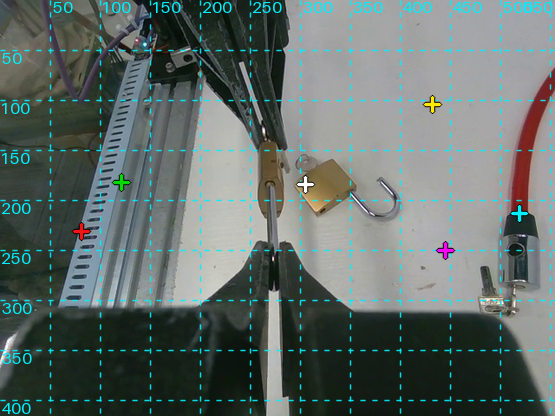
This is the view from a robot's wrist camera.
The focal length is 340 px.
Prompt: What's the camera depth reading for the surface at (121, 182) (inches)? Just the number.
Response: 15.7

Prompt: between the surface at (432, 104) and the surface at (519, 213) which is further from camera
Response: surface at (432, 104)

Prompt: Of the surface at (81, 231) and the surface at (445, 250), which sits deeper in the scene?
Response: surface at (81, 231)

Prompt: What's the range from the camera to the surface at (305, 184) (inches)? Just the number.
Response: 12.9

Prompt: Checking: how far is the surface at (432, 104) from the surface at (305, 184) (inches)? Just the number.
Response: 6.5

